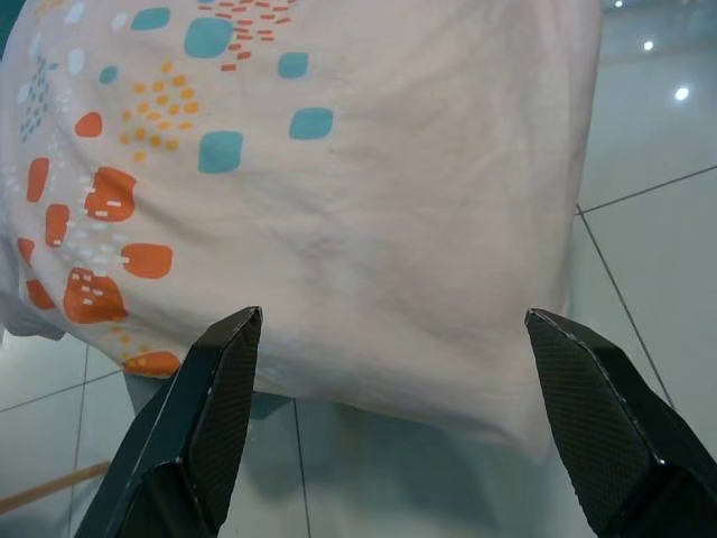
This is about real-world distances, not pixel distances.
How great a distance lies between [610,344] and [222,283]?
0.20m

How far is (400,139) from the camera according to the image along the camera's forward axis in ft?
0.78

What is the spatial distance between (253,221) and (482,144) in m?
0.12

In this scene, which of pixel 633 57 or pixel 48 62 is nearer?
pixel 48 62

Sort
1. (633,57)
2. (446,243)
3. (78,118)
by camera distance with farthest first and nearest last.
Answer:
(633,57) > (78,118) > (446,243)

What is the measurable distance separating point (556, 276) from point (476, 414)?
78 mm

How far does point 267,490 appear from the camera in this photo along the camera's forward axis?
821 mm

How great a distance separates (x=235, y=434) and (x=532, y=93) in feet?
0.75

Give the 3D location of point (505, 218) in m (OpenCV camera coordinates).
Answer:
(0.071, -0.019, 0.221)

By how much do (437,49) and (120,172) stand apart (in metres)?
0.20

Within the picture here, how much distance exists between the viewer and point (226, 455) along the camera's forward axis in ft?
0.27

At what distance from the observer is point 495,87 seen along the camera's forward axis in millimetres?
241

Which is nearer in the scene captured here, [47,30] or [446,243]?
[446,243]

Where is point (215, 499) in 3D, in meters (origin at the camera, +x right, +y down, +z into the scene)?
(-0.024, 0.040, 0.076)

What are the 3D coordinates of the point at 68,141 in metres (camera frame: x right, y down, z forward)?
(-0.188, -0.075, 0.295)

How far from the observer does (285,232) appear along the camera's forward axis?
239mm

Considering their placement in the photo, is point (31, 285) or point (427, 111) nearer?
point (427, 111)

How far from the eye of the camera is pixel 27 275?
0.32 meters

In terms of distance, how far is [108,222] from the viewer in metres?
0.27

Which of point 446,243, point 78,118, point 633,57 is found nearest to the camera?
point 446,243

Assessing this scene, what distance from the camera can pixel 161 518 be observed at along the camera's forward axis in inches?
2.56

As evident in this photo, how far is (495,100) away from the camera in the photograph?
239mm

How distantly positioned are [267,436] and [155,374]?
63.6cm
